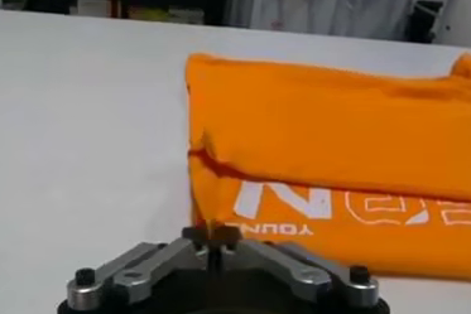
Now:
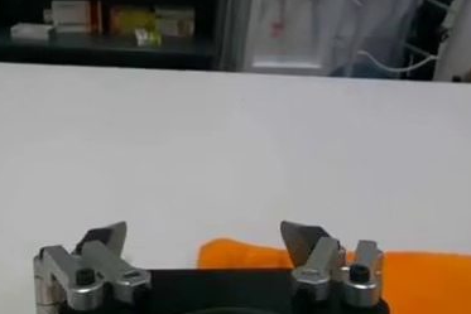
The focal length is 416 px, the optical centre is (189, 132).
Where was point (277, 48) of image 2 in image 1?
hidden
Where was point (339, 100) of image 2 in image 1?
[293, 45]
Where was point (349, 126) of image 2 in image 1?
[294, 57]
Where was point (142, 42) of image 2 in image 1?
hidden
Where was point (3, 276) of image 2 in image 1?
[59, 101]
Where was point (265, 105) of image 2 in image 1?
[237, 44]
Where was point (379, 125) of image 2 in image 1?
[317, 58]
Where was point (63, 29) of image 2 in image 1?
hidden
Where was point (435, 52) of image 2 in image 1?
hidden
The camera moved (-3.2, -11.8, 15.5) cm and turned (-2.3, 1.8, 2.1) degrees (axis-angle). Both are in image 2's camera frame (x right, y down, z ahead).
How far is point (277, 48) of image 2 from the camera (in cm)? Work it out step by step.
Same point in image 1: hidden, so can't triangulate
Depth ≈ 138.8 cm
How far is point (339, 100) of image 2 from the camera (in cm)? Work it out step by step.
Same point in image 1: (293, 45)
Lens distortion: small
Without the rotation = (293, 45) rotated by (2.3, -1.8, -2.1) degrees = (277, 25)
Shift in y = 25 - 100 = -75 px
Pixels from centre = 25 - 132 = -107 px
Depth = (focal length × move down - pixels from centre × move ahead) / shift = (416 × (-11.8) - (-107) × 15.5) / (-75) = (-4908.8 - (-1658.5)) / (-75) = -3250.3 / (-75) = 43.3 cm
